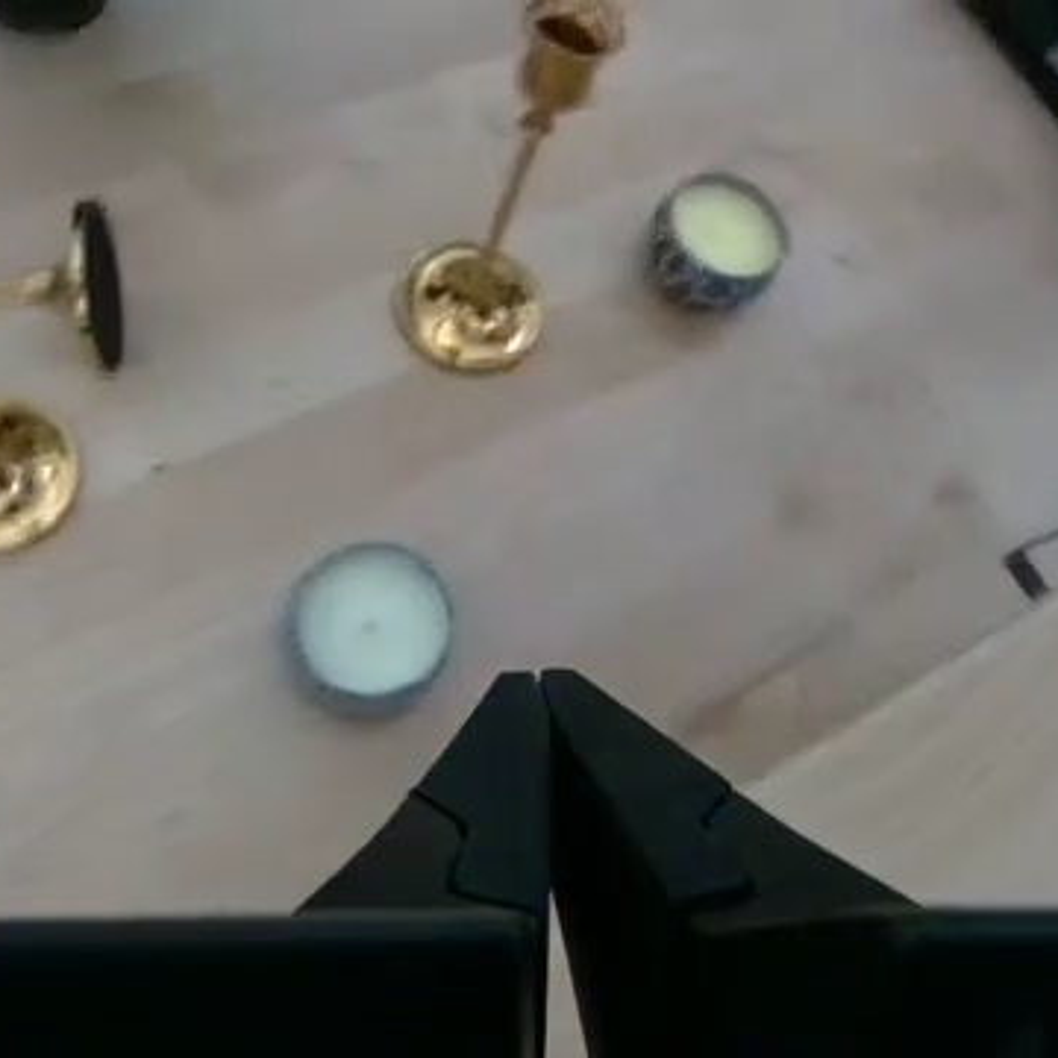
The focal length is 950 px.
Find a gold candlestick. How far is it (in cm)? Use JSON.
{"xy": [468, 298], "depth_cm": 43.3}
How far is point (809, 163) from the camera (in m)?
0.499
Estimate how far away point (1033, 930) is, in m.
0.035
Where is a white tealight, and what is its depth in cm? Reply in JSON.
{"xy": [368, 615], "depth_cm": 35.4}
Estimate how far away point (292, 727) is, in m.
0.365
